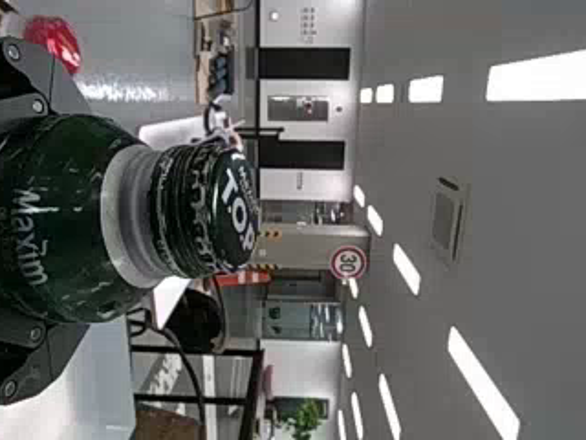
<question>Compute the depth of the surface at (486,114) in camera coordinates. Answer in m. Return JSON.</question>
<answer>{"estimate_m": 3.53}</answer>
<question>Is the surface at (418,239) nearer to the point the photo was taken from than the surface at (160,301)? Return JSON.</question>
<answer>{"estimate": false}</answer>
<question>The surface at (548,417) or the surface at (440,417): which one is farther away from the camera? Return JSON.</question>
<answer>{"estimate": "surface at (440,417)"}</answer>
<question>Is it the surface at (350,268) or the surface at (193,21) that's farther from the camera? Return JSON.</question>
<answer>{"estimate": "surface at (350,268)"}</answer>
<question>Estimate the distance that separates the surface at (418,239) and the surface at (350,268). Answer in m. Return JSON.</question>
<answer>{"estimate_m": 0.99}</answer>
